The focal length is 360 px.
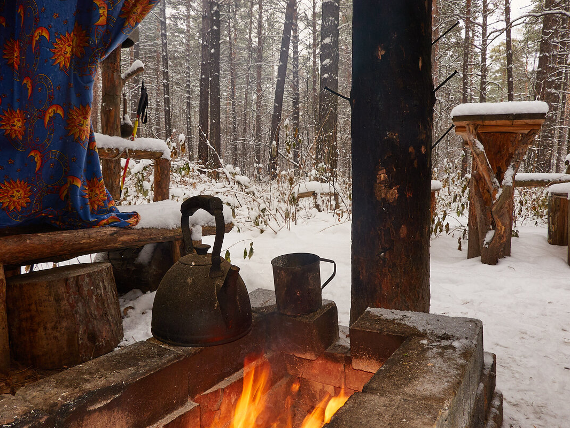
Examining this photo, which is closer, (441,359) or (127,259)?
(441,359)

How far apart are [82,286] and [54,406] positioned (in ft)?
5.01

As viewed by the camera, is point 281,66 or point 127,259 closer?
point 127,259

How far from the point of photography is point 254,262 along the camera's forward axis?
443 centimetres

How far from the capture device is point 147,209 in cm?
328

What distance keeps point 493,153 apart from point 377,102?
321cm

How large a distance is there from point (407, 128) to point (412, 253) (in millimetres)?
680

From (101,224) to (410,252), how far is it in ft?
7.30

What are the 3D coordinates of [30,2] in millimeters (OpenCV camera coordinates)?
(-1588, -1319, 2312)

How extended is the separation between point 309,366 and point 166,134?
15.1 metres

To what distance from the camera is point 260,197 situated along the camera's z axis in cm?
604

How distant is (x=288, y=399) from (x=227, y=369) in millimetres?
554

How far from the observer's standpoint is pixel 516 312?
3248 mm

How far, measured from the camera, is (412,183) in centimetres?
197

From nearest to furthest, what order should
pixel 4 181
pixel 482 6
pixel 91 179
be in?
pixel 4 181
pixel 91 179
pixel 482 6

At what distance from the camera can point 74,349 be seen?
99.4 inches

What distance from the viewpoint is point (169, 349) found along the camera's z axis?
159 cm

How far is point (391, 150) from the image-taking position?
1949mm

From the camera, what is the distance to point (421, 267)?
2050 millimetres

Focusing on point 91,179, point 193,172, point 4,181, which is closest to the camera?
point 4,181

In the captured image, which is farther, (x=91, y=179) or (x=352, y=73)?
(x=91, y=179)

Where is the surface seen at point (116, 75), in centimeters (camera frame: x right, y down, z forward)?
(-185, -153, 405)

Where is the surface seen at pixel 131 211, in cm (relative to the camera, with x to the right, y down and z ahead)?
(-131, -2, 315)
